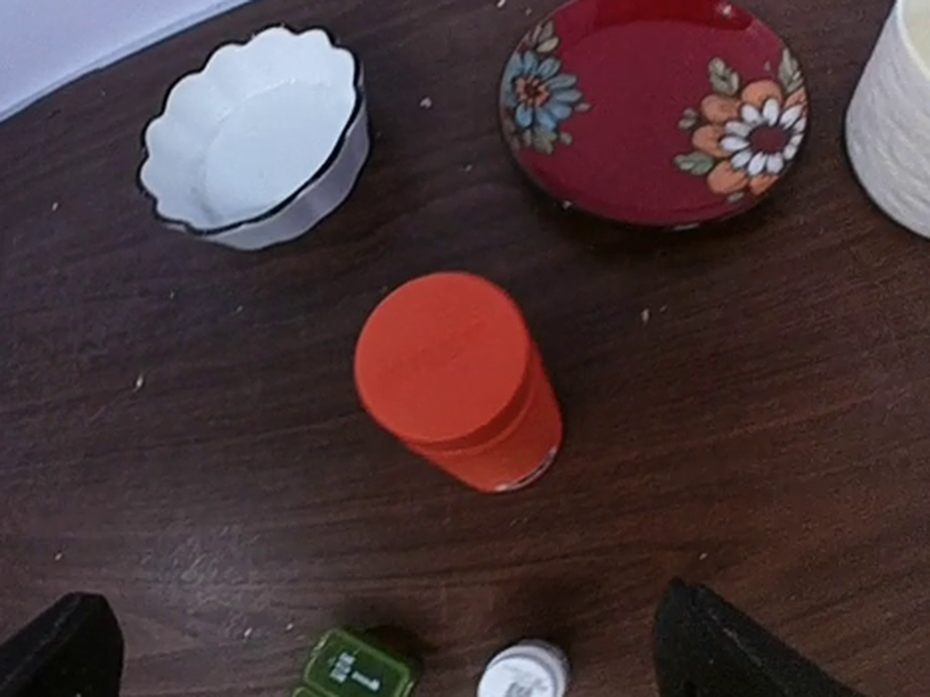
Query: Would pushing the patterned mug at x=925, y=118 toward the white bottle at x=521, y=690 send it rightward in this image?
a) no
b) yes
Result: a
Query: From the camera's perspective, is 'to the left of the white bottle at x=521, y=690' a wrong description of where the patterned mug at x=925, y=118 is?
a) yes
b) no
Result: a
